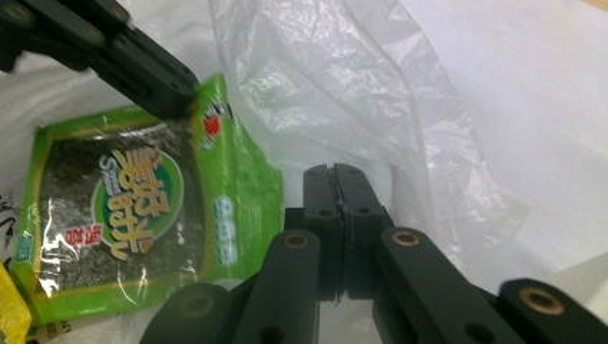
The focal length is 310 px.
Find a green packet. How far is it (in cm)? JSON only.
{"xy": [152, 211], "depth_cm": 15.0}
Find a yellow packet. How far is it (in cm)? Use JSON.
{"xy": [16, 317], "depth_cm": 13.7}
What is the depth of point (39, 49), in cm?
12.4
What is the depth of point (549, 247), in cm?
15.0
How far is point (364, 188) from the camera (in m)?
0.09
